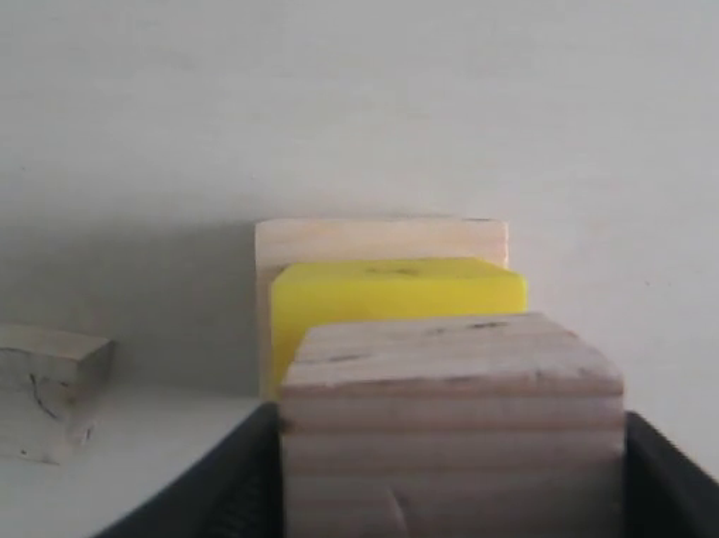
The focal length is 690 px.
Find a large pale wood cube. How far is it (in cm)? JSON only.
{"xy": [454, 445], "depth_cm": 9.9}
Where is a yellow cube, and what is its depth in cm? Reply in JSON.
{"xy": [312, 294], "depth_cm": 15.8}
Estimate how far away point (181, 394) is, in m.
0.292
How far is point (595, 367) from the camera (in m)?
0.102
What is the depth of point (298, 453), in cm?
9.7
